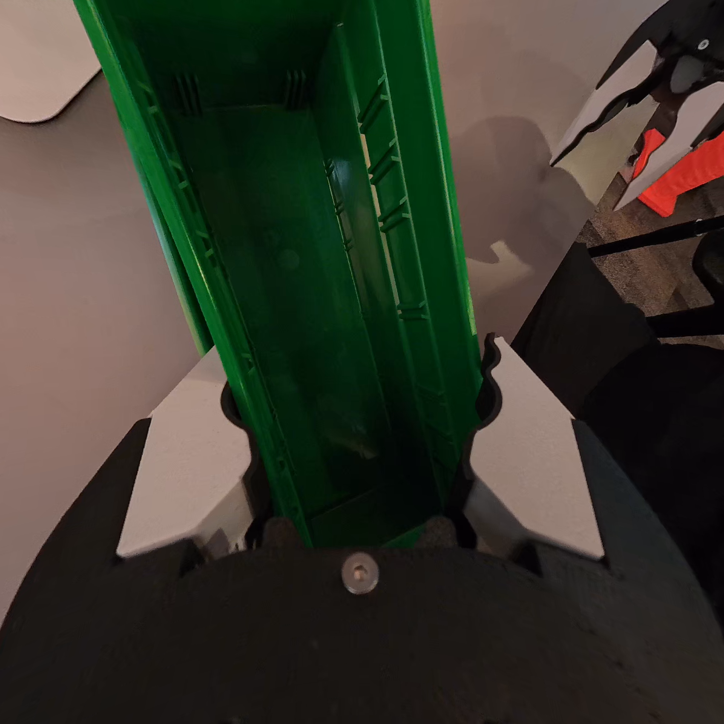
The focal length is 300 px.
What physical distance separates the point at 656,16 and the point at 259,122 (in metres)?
0.350

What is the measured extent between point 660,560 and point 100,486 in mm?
111

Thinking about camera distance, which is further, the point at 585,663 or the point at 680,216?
the point at 680,216

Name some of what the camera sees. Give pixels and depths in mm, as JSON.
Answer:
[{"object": "beige table", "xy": [78, 235], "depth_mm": 234}]

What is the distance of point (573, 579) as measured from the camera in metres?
0.052

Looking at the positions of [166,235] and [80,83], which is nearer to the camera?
[166,235]

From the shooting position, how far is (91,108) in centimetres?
23.0

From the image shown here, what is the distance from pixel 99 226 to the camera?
0.238m

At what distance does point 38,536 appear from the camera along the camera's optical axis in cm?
24.2

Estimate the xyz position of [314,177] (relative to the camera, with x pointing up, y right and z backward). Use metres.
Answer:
(0.113, -0.029, -0.186)

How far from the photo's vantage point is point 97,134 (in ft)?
0.762

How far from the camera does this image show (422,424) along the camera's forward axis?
18.5 cm

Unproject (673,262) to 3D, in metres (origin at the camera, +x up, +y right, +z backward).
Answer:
(0.512, 1.603, -1.564)

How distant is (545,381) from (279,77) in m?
0.437

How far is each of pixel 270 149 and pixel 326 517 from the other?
0.235 m

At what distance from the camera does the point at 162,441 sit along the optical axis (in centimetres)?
7.7

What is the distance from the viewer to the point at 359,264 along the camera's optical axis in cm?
19.0
